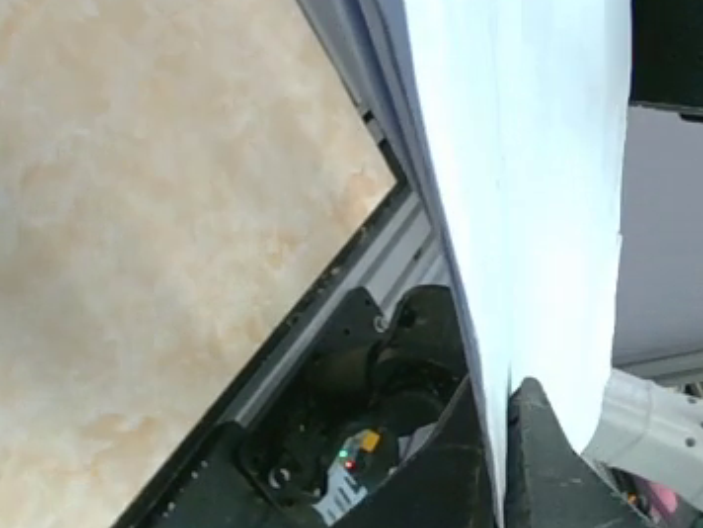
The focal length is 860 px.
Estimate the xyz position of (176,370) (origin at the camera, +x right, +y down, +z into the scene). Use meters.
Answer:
(-0.107, 0.068, 0.561)

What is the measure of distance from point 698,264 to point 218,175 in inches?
18.78

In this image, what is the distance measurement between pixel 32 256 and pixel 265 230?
186 millimetres

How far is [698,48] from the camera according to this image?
283 millimetres

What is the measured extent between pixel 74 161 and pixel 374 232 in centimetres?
28.7

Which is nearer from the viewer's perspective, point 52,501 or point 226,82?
point 52,501

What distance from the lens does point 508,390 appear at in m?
0.121

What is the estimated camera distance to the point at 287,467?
1.957 ft

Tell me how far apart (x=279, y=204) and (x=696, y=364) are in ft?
1.544

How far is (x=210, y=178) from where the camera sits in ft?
2.045

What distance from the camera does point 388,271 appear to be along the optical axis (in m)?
0.758

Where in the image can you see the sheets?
(520, 109)

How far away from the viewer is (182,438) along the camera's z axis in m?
0.552

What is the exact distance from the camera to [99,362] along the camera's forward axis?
52.2 centimetres

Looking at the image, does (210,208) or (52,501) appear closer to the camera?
(52,501)

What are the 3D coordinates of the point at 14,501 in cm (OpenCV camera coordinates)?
(-16.8, 12.1, 46.4)

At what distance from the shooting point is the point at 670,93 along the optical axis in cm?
28.5

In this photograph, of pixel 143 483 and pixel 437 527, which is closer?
pixel 437 527
